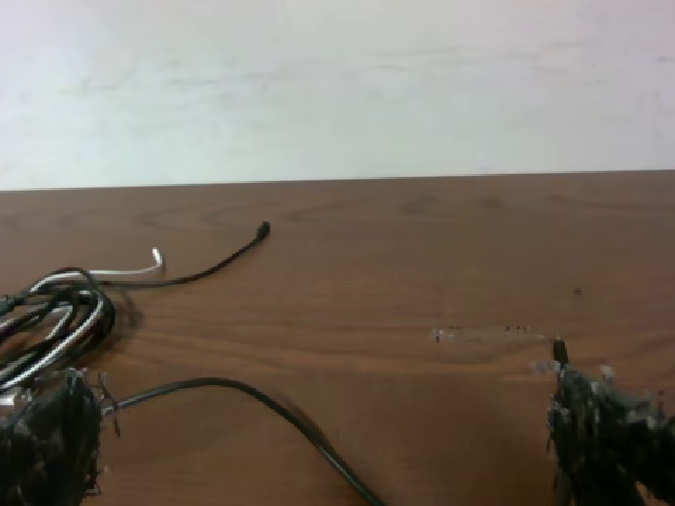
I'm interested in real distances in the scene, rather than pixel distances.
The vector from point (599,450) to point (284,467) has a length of 22cm.
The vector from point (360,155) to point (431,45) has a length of 15cm.
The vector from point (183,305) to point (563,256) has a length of 35cm.
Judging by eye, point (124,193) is 62cm from the camera.
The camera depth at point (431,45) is 50cm.
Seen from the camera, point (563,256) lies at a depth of 43cm.
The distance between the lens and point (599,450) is 8cm.
